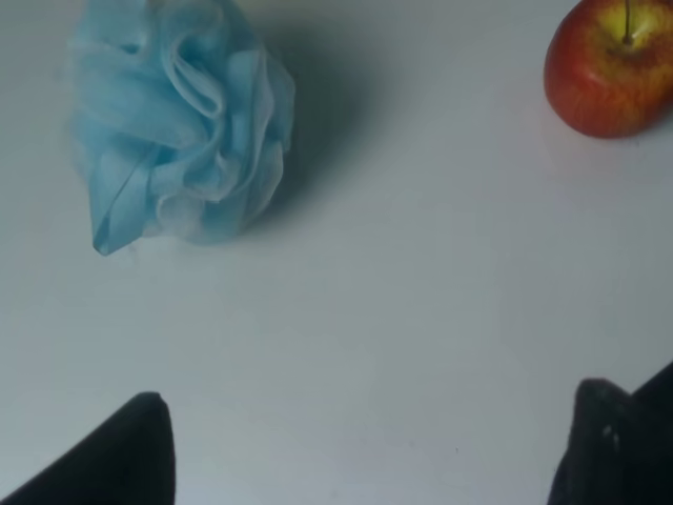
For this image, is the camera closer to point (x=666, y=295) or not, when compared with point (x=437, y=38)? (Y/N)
Y.
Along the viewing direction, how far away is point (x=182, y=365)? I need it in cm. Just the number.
37.8
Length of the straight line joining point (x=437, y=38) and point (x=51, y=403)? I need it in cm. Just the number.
33.3
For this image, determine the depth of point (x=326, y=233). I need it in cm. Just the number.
39.5
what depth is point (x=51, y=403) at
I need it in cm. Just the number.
37.9
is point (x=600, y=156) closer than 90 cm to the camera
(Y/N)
Y.
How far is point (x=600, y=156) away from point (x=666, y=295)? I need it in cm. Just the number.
9.1
